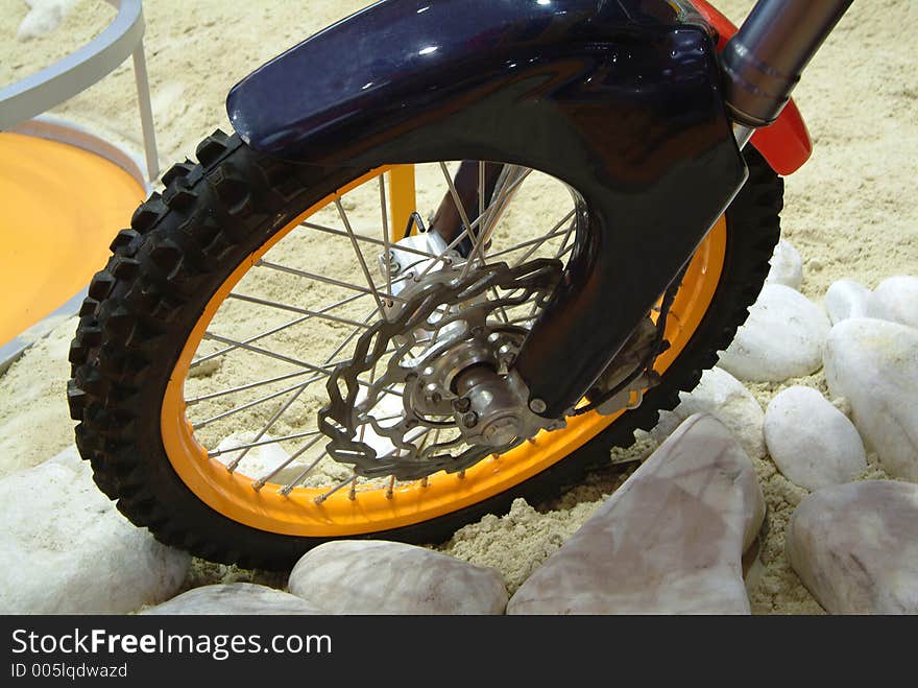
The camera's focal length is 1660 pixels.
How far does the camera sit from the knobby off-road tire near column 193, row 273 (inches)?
The range from the camera to the knobby off-road tire near column 193, row 273 is 52.2 inches.
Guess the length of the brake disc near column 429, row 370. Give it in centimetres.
The length of the brake disc near column 429, row 370 is about 24.7 centimetres.
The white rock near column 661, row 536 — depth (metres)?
The camera is separated from the white rock near column 661, row 536 by 1.533 metres.
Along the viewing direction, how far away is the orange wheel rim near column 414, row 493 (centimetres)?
In camera coordinates, the orange wheel rim near column 414, row 493 has a depth of 165.3 centimetres.
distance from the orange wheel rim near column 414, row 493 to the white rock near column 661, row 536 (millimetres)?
The segment joining the orange wheel rim near column 414, row 493 and the white rock near column 661, row 536 has a length of 263 millimetres.
